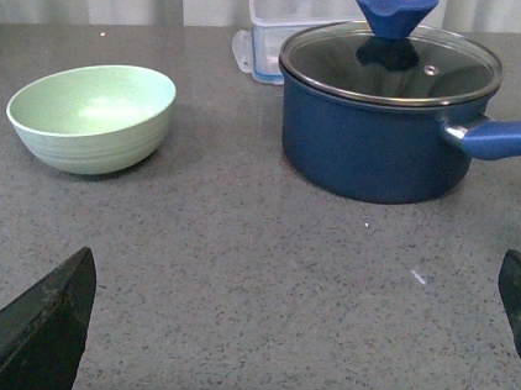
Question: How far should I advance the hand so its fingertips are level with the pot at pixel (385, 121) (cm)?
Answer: 22.0 centimetres

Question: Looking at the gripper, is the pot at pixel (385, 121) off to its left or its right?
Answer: right

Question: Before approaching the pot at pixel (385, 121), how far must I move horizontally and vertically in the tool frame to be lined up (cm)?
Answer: right by 8.4 centimetres, down by 7.8 centimetres

